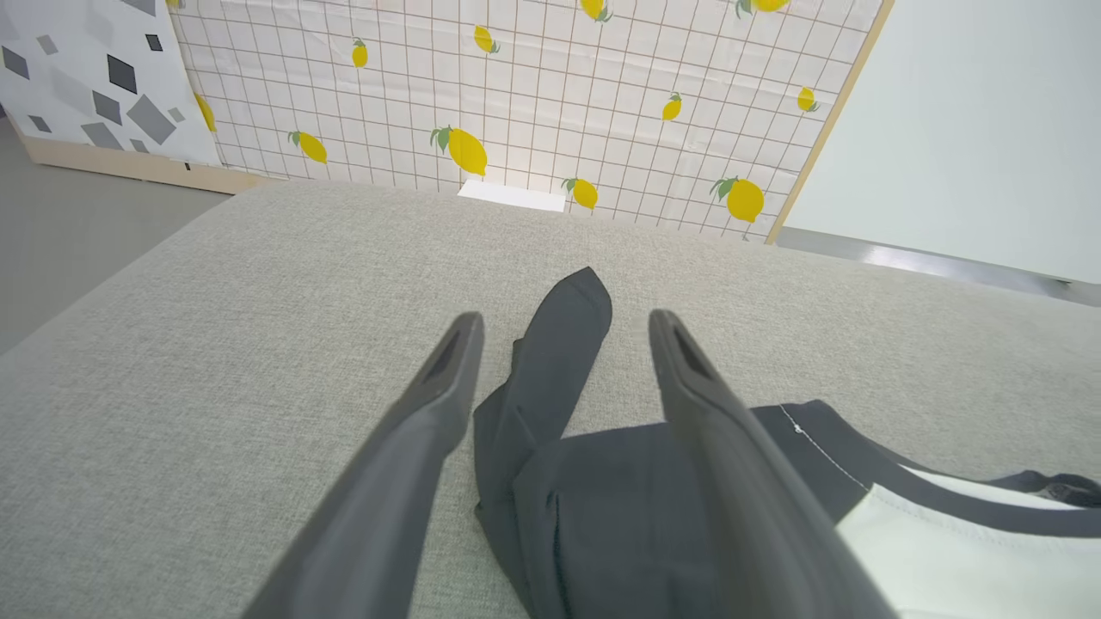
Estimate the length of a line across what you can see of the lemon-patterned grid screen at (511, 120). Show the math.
Real span ≈ 118.7 cm
Endpoints: (216, 120), (833, 120)
Span in the image = 833 − 216 = 617 px
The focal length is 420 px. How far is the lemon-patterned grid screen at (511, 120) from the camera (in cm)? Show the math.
Depth = focal length × real span ÷ span in the image = 420 × 118.7 ÷ 617 = 80.8 cm
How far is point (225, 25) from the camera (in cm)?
73.3
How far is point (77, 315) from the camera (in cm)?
24.2
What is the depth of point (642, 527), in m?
0.17
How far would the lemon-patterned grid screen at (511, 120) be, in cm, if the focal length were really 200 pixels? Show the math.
Depth = focal length × real span ÷ span in the image = 200 × 118.7 ÷ 617 = 38.5 cm
